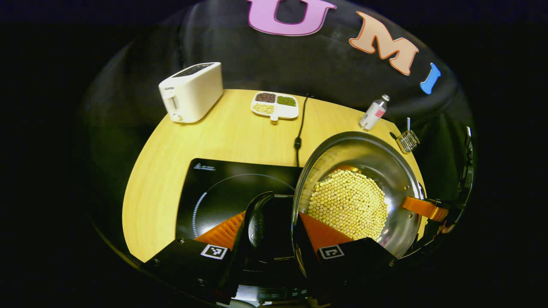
### Depth to the pot at pixel (364, 188), please. Use metres.
0.193 m

### How far back from the lens is the surface at (376, 197) (metres)?
0.186 m

### how far is it the surface at (327, 238) to the pot at pixel (364, 188)
Use metres.
0.164 m

### distance from camera to the surface at (366, 172) (metres)?
0.208 m

### The surface at (382, 168) or the surface at (327, 238), farther from camera?
the surface at (382, 168)

### Estimate depth: the surface at (317, 228). Use metres.
0.096 m

### In this photo, does the surface at (174, 128) lie less than 0.22 m from the point the shot was taken from? Yes or no?
no

